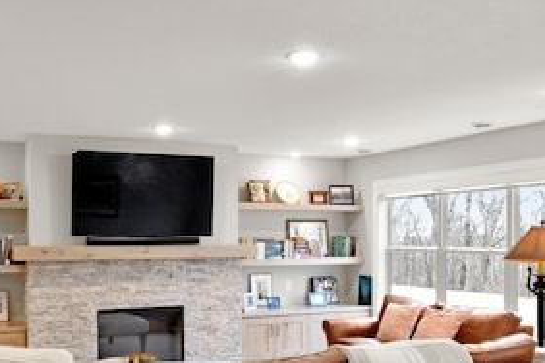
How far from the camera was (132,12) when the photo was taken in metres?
2.79

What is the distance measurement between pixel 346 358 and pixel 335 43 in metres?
1.54

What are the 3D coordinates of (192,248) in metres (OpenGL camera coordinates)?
(-0.81, -0.67, -6.38)

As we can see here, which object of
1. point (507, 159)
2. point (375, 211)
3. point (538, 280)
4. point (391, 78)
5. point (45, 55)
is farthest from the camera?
point (375, 211)

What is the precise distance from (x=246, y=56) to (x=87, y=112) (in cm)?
193

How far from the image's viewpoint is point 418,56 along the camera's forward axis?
11.7 ft

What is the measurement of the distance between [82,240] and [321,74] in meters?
3.20

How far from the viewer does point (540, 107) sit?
16.3 ft

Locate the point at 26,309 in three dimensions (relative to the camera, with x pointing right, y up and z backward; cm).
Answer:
(-236, -123, -590)

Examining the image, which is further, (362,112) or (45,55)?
(362,112)

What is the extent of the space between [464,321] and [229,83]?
9.18ft

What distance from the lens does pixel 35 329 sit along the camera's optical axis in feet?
18.6

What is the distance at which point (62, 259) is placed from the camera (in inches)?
227

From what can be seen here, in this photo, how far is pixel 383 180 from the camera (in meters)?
7.56

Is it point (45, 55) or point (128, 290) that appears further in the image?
point (128, 290)

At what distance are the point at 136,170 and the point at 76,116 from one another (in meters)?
1.16

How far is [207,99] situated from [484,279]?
342 centimetres

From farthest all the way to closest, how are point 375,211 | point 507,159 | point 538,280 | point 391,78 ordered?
point 375,211 > point 507,159 > point 538,280 > point 391,78

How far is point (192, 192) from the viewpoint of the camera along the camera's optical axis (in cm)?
641

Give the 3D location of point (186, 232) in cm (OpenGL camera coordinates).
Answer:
(-87, -52, -639)

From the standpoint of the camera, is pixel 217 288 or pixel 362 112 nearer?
pixel 362 112

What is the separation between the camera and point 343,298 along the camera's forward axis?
8110mm

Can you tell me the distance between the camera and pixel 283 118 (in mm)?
5323
